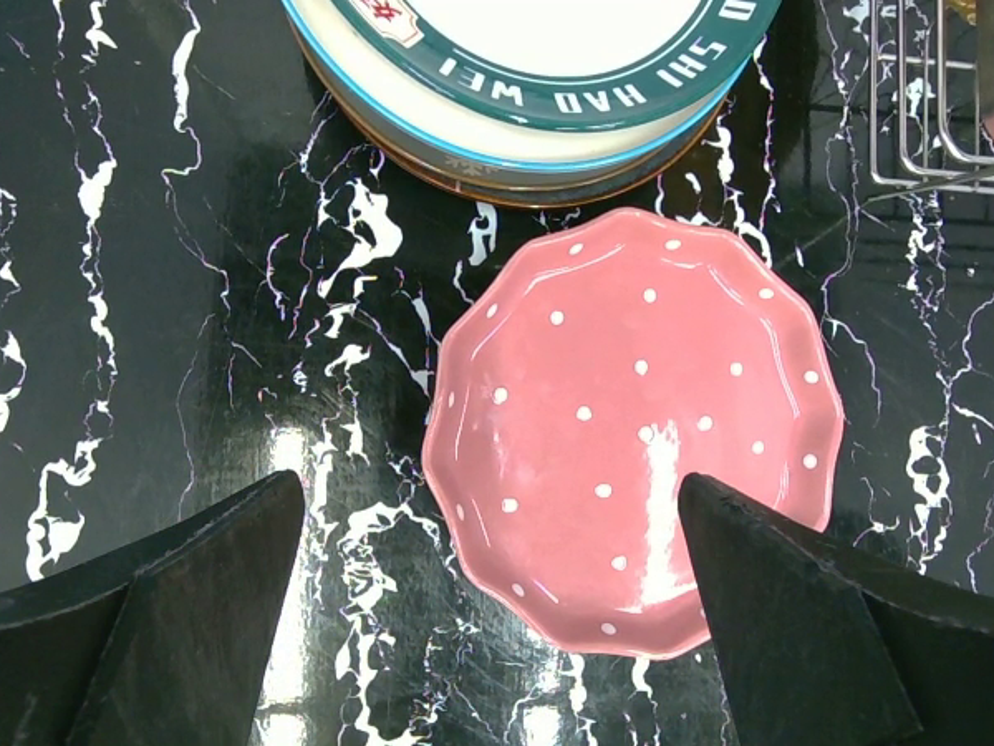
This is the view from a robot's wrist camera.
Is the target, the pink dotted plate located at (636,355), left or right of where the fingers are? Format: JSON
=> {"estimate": "right"}
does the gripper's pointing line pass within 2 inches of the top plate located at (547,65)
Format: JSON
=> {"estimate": true}
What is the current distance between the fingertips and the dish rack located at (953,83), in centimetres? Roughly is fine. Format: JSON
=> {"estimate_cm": 38}
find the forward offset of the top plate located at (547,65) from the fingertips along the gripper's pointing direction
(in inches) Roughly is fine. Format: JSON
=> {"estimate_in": 7}
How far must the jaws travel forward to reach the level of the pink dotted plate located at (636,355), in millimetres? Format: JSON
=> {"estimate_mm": 127}
